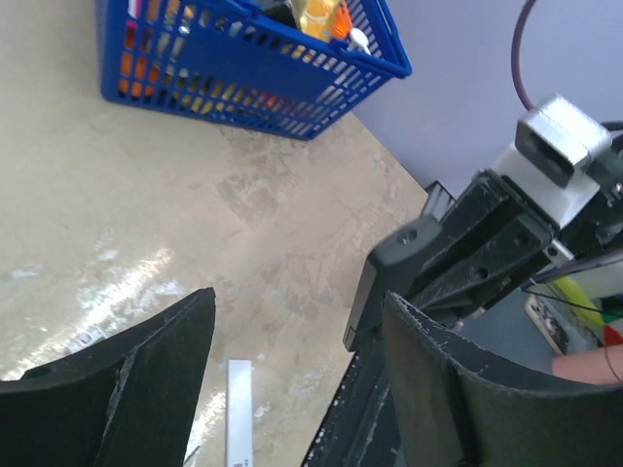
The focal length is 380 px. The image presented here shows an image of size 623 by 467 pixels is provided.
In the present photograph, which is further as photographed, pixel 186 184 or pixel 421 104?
pixel 421 104

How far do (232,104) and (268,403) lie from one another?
38.9cm

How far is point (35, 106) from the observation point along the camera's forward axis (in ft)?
1.380

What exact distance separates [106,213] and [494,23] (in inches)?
25.15

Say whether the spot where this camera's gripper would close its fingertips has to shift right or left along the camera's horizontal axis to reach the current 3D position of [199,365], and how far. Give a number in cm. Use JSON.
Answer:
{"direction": "left", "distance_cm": 3.2}

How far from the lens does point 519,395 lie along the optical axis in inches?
2.03

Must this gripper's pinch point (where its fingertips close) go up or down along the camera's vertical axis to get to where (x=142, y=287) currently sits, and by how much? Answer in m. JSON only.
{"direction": "down", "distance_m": 0.030}

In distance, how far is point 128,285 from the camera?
398mm

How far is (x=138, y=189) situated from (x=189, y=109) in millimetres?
140

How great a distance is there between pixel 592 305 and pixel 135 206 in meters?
1.096

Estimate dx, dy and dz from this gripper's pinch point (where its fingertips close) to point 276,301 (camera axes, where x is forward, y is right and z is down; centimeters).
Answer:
(34.5, -4.5, 5.9)

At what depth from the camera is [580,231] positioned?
0.292 meters

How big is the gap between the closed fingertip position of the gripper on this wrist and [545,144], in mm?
162

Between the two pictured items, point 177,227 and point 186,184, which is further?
point 186,184

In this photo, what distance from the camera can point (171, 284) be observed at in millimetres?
425

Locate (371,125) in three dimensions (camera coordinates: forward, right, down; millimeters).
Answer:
(811, 115, -237)

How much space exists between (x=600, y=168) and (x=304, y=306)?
380 mm

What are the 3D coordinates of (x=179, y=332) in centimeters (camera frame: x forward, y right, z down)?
(10.9, -4.0, 2.7)

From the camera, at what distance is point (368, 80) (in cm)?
52.7

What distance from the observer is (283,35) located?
0.410 meters

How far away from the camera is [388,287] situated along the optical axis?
0.182 meters

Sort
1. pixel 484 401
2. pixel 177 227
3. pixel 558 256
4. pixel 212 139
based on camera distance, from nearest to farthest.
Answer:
1. pixel 484 401
2. pixel 558 256
3. pixel 177 227
4. pixel 212 139

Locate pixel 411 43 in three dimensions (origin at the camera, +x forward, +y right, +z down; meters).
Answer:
(0.679, 0.169, -0.349)

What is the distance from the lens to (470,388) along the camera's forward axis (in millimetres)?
66

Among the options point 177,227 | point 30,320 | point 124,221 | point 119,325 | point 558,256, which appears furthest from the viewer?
point 177,227

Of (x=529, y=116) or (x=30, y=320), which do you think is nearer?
(x=529, y=116)

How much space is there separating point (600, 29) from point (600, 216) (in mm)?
462
